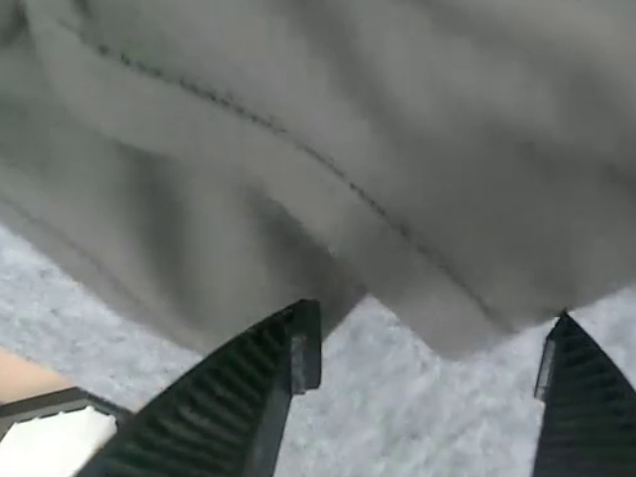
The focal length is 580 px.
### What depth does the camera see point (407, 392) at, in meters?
0.17 meters.

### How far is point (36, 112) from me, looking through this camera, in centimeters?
13 centimeters.

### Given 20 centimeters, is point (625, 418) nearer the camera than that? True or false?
True.

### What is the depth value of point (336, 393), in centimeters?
17 centimeters.

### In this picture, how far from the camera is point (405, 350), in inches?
6 inches.

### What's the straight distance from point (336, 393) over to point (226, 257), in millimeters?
57 millimeters.

